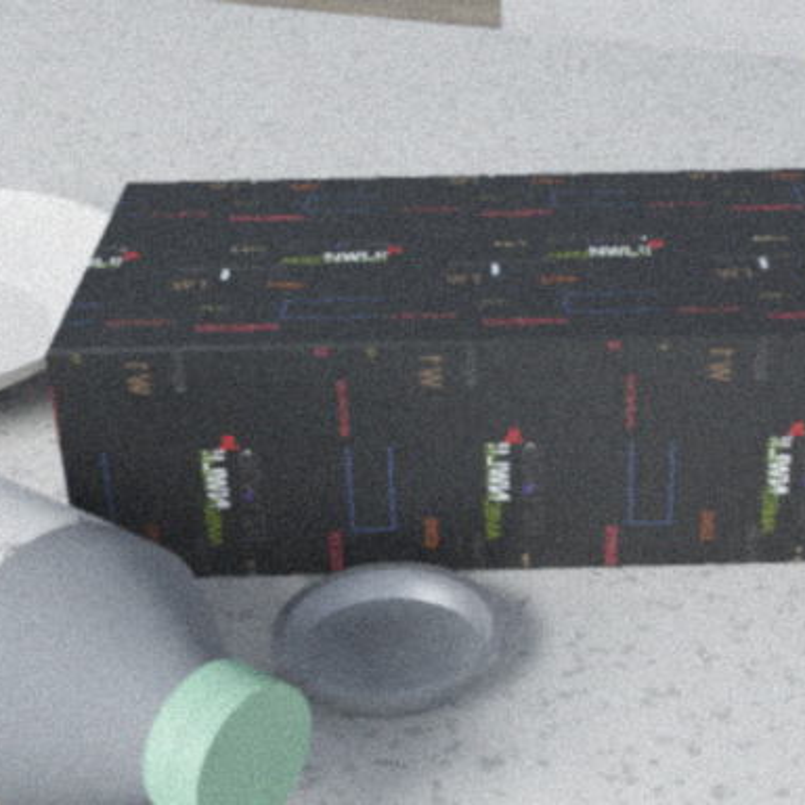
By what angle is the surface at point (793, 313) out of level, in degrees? 0
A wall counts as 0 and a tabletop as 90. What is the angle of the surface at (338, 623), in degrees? 89
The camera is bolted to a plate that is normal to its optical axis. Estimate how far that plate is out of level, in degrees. 62
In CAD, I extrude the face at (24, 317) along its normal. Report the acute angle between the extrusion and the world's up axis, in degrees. 0
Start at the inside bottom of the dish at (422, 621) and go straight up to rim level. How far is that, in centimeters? 0.6
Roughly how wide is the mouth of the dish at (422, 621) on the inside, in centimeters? 4.6
